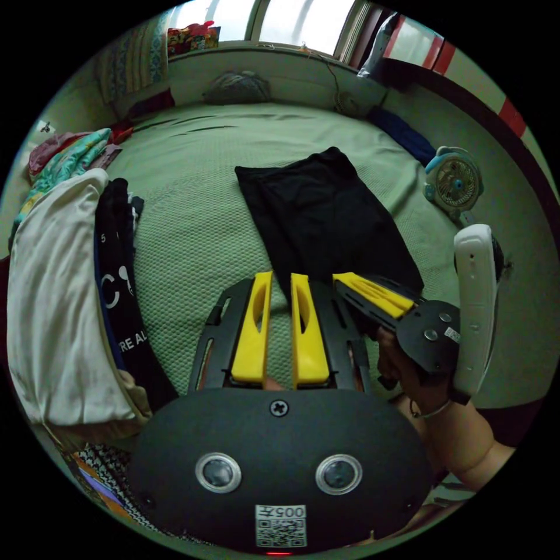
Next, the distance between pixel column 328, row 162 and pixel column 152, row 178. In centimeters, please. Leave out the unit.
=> 53.5
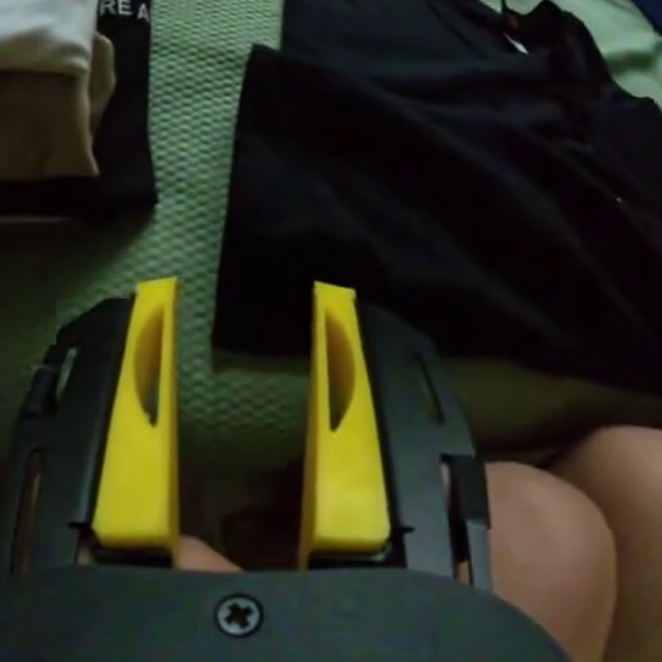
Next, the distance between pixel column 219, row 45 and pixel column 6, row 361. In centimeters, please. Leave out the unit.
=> 30.0
